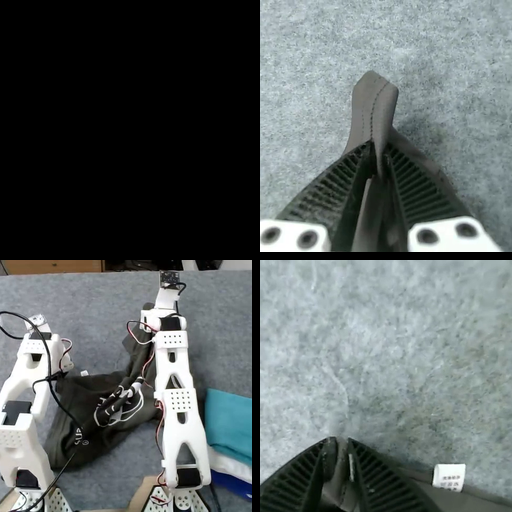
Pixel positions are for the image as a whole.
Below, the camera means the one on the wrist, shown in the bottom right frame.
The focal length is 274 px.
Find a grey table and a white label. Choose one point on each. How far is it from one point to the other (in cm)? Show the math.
Grey table: pixel (346, 332), depth ≈ 11.1 cm
White label: pixel (448, 478), depth ≈ 13.9 cm
Gap across the image ≈ 8.4 cm
Depth gap = 13.9 - 11.1 = 2.8 cm
Straight-line distance = √(gap across the image² + depth gap²) = √(8.4² + 2.8²) = 8.9 cm
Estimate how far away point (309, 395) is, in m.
0.120
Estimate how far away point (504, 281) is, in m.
0.106
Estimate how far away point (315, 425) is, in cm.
12.6
